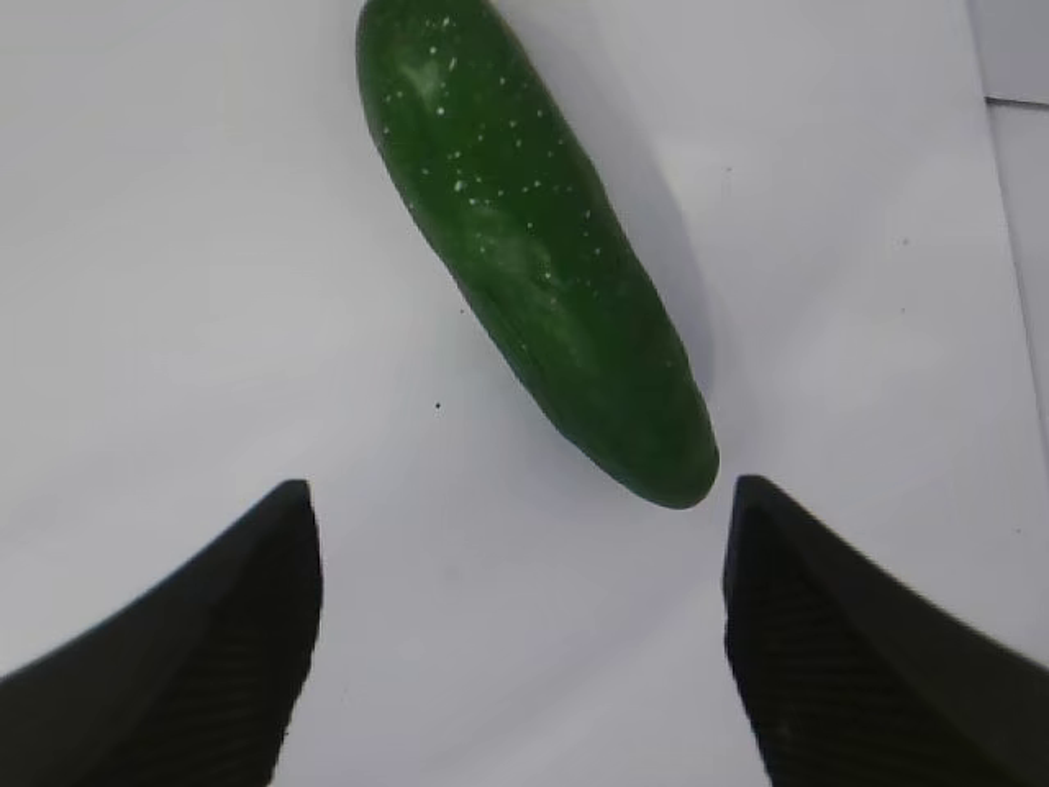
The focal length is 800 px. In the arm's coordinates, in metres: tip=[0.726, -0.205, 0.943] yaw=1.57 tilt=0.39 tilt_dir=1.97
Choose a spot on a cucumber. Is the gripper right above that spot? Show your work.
Cucumber: pixel (533, 246)
Going straight down, the gripper lands at: (341, 317)
Offset right in the picture ≈ 0.042 m
Offset up in the picture ≈ 0.029 m
Picture right, in the arm's axes = (cos(yaw), sin(yaw)) = (cos(1.57), sin(1.57)) = (0.001, 1.000)
Picture up, in the arm's axes = (-sin(yaw), cos(yaw)) = (-1.000, 0.001)
Move = offset right · picture right + offset up · picture up = 0.042 · (0.001, 1.000) + 0.029 · (-1.000, 0.001) = (-0.029, 0.042) m
Target = tip + move = (0.726, -0.205) + (-0.029, 0.042) = (0.697, -0.163) m
Length of the move = √((-0.029)² + 0.042²) = 0.051 m
Lined up (within 0.02 m)? 0.051 ≥ 0.02, so no
